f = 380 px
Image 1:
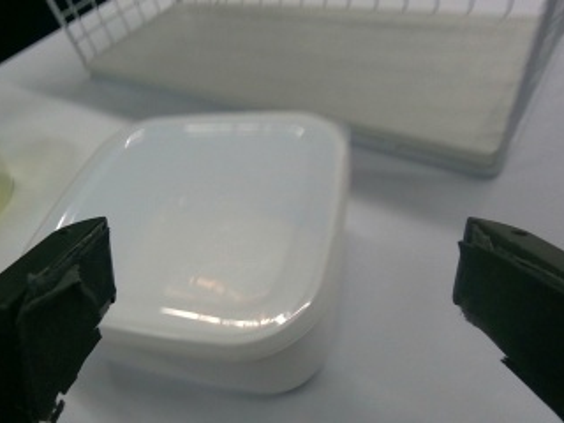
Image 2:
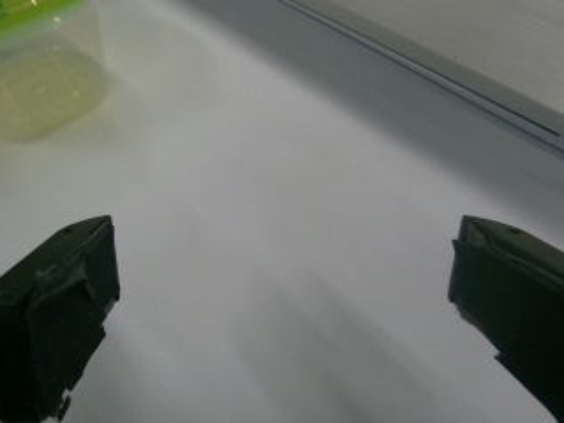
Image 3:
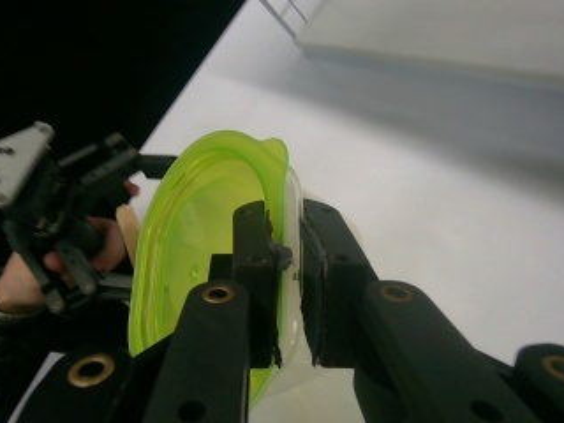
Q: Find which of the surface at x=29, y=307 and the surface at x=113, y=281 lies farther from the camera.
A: surface at x=29, y=307
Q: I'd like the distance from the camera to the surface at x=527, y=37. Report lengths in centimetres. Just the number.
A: 18.9
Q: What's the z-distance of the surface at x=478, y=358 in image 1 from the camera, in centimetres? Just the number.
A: 16.2
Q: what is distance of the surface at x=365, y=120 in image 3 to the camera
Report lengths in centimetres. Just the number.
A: 25.5
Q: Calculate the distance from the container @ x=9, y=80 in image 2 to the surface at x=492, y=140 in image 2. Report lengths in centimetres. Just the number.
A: 25.5
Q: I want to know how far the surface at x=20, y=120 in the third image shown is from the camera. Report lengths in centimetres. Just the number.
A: 95.2
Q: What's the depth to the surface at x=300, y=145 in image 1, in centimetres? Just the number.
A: 16.7
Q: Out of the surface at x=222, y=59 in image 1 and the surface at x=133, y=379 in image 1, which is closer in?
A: surface at x=133, y=379 in image 1
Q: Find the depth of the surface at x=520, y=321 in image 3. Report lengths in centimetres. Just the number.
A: 15.7
